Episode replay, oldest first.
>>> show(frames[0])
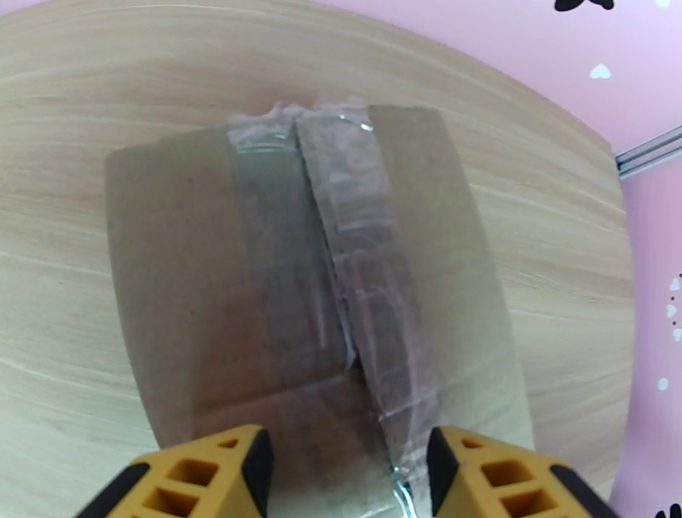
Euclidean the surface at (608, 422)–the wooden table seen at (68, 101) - 77.5 cm
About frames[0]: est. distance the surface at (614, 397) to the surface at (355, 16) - 62.9 cm
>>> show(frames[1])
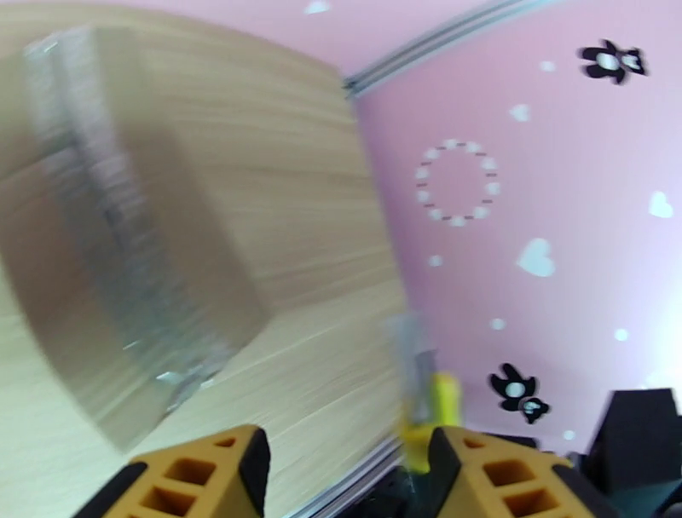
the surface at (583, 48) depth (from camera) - 43.7 cm
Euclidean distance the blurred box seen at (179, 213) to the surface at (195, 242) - 1.9 cm
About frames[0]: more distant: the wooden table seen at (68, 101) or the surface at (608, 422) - the surface at (608, 422)
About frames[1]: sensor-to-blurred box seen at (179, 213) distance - 18.6 cm
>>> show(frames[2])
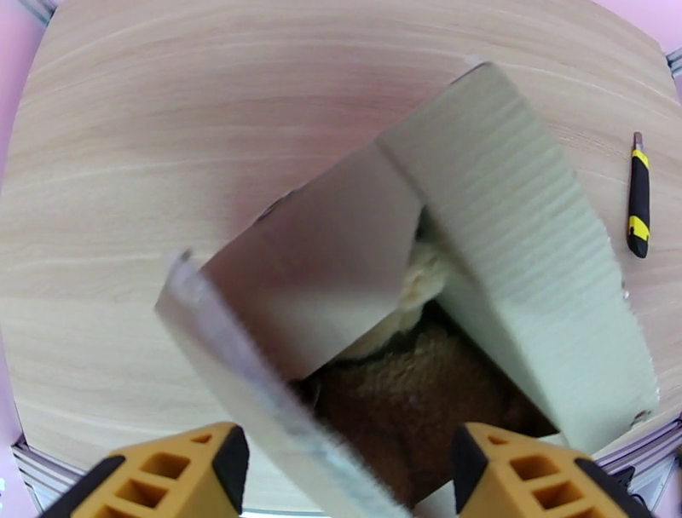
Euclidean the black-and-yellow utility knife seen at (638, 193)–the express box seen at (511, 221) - 34.5 cm
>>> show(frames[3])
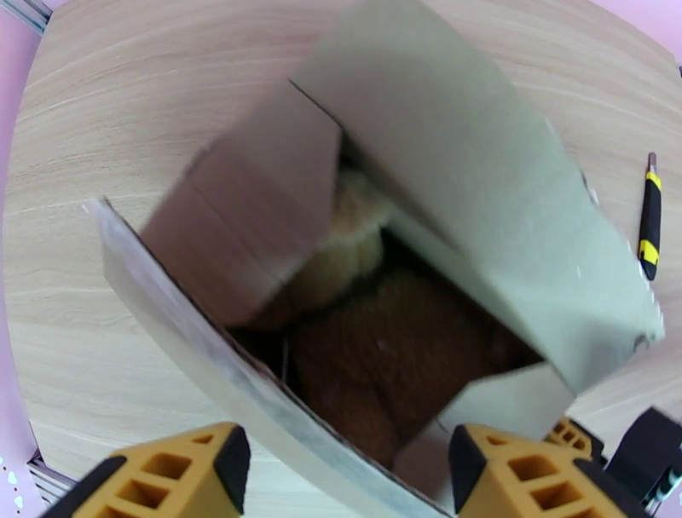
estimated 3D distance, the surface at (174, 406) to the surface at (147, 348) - 6.6 cm
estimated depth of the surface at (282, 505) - 32.5 cm
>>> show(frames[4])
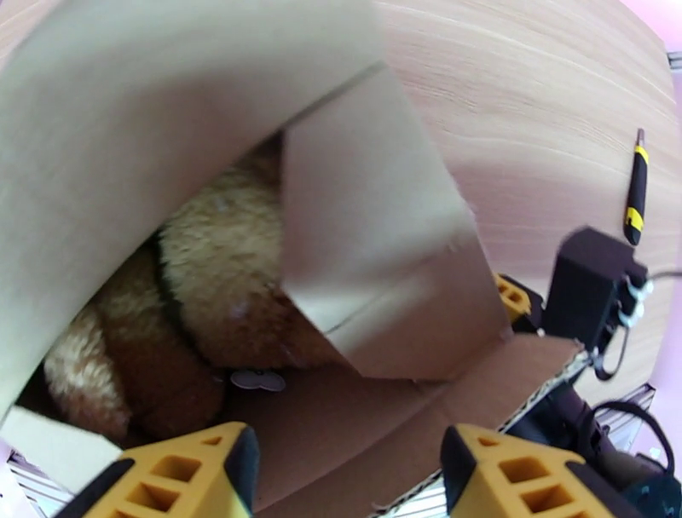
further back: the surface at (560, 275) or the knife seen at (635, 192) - the knife seen at (635, 192)
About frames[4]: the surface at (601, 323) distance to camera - 12.0 cm
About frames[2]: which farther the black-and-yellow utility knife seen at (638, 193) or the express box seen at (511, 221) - the black-and-yellow utility knife
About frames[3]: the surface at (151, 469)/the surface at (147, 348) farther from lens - the surface at (147, 348)
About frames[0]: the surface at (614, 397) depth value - 38.8 cm
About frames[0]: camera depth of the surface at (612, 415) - 38.3 cm
